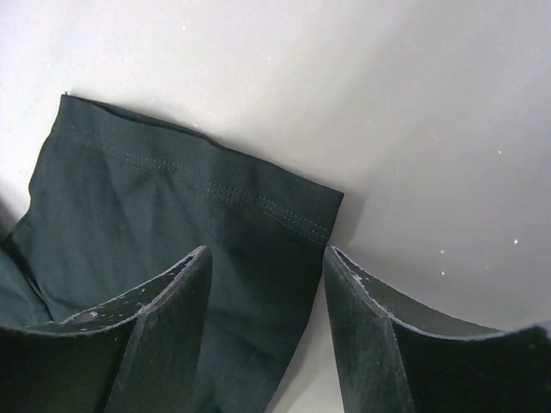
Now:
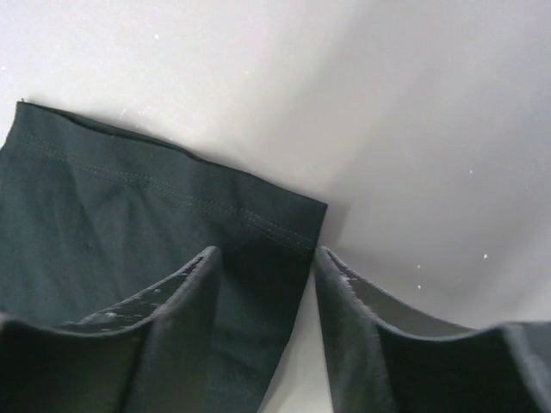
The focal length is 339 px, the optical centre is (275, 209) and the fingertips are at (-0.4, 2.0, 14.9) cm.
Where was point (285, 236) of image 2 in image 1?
[300, 224]
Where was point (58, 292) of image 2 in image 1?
[92, 274]
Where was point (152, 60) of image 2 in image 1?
[180, 50]
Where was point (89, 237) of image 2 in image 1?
[121, 221]
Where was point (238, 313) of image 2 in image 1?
[255, 300]
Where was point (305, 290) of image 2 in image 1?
[320, 282]
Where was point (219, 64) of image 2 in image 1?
[242, 52]
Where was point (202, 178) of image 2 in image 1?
[222, 165]
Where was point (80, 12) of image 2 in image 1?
[115, 8]
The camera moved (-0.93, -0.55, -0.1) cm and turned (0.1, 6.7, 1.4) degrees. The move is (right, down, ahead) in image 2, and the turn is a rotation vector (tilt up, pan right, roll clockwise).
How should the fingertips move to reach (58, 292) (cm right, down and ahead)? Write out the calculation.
Match in image 1: (92, 274)
Lens distortion: small
Without the rotation = (92, 274) rotated by (-0.1, -6.7, -1.4) degrees = (39, 285)
Parallax in x = 39 − 58 = -19 px
Pixels from centre = 39 − 275 = -236 px
Depth = (focal length × move right − pixels from centre × move ahead) / parallax = (339 × (-0.93) − (-236) × (-0.1)) / (-19) = (-315.27 − 23.6) / (-19) = -338.87 / (-19) = 17.8 cm
Right of the camera ≈ -11.5 cm
Down from the camera ≈ 4.5 cm
From the fingertips = (right, down, depth) − fingertips = (-11.5, 4.5, 17.8) − (-0.4, 2.0, 14.9) = (-11.1, 2.5, 2.9) cm
Would closing now pinch that exact spot? no
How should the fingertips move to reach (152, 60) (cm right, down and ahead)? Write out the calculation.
Match in image 1: (180, 50)
Lens distortion: small
Without the rotation = (180, 50) rotated by (-0.1, -6.7, -1.4) degrees = (132, 47)
Parallax in x = 132 − 152 = -20 px
Pixels from centre = 132 − 275 = -143 px
Depth = (focal length × move right − pixels from centre × move ahead) / parallax = (339 × (-0.93) − (-143) × (-0.1)) / (-20) = (-315.27 − 14.3) / (-20) = -329.57 / (-20) = 16.5 cm
Right of the camera = (x − centre x) × depth / focal length = (152 − 275) × 16.5 / 339 = -6.0 cm
Down from the camera = (y − centre y) × depth / focal length = (60 − 209) × 16.5 / 339 = -7.3 cm
From the fingertips = (right, down, depth) − fingertips = (-6.0, -7.3, 16.5) − (-0.4, 2.0, 14.9) = (-5.6, -9.3, 1.6) cm
Would closing now pinch that exact spot? no
